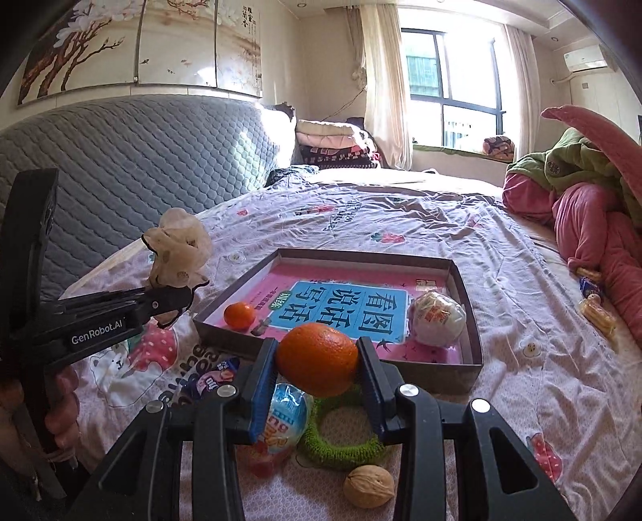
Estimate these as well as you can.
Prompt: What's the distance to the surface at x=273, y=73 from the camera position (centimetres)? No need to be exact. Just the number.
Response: 160

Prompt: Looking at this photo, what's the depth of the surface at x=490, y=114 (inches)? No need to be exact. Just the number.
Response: 86

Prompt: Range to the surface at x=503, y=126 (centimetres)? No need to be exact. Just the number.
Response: 218

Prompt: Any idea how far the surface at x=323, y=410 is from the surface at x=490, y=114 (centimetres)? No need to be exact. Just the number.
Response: 396

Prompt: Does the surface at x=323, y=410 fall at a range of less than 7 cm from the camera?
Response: no

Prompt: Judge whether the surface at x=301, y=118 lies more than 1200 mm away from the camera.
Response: yes

